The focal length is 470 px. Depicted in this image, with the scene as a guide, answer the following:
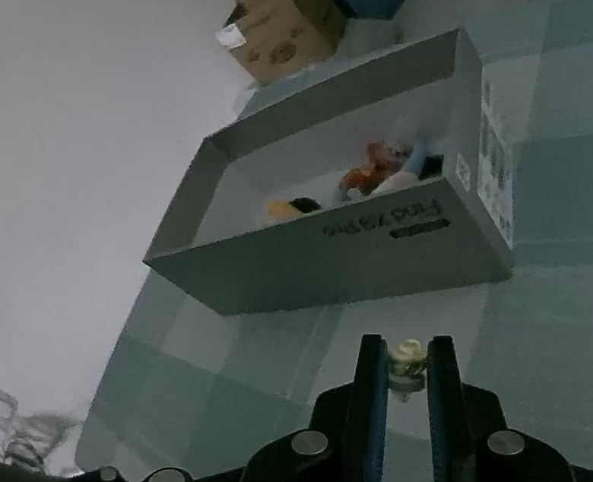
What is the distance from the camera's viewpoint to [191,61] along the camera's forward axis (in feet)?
3.95

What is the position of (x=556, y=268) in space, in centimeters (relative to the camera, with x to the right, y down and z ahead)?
(9.9, 1.1, 16.1)

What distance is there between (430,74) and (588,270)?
0.12 meters

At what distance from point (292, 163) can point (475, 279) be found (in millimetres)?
155

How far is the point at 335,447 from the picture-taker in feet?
0.26

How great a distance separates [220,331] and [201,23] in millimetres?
1165

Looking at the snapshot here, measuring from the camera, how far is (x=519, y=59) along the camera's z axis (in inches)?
9.62

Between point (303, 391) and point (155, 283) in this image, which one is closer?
point (303, 391)

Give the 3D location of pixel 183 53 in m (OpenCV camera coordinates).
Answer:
(-0.327, -0.496, 1.184)

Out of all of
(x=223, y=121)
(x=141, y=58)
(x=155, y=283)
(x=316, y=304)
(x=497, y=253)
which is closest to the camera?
(x=497, y=253)

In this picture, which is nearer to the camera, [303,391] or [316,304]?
[303,391]

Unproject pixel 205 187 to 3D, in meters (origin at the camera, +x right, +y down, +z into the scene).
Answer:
(-0.059, -0.034, 0.299)

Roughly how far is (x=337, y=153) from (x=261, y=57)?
103.4cm

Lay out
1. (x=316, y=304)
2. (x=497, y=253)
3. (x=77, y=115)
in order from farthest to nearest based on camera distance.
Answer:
(x=77, y=115) > (x=316, y=304) > (x=497, y=253)

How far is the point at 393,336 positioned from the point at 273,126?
0.15 metres

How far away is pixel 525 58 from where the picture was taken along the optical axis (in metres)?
0.24

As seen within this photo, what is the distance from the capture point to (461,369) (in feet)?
0.54

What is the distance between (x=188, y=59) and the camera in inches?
47.13

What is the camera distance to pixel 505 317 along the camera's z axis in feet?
0.54

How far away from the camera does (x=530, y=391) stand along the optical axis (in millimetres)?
142

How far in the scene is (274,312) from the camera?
0.26 m

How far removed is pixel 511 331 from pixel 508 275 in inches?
0.93

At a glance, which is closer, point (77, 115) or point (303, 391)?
point (303, 391)
